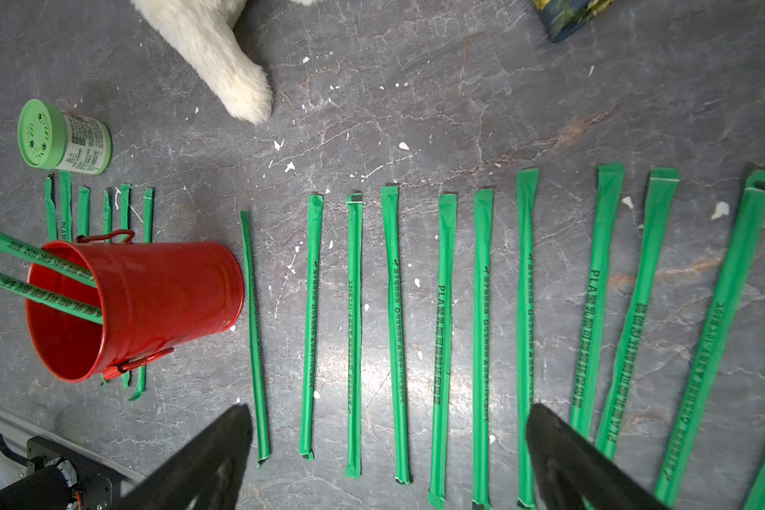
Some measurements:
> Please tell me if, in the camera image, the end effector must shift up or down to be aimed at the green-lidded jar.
up
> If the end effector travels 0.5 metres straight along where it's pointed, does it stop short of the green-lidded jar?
no
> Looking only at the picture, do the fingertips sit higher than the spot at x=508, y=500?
yes
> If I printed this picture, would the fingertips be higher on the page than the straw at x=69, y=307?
no
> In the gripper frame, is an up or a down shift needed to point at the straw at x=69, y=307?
down
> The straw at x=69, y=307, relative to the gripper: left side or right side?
left
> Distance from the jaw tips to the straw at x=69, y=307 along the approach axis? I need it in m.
around 0.109 metres
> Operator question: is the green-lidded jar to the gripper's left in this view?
yes
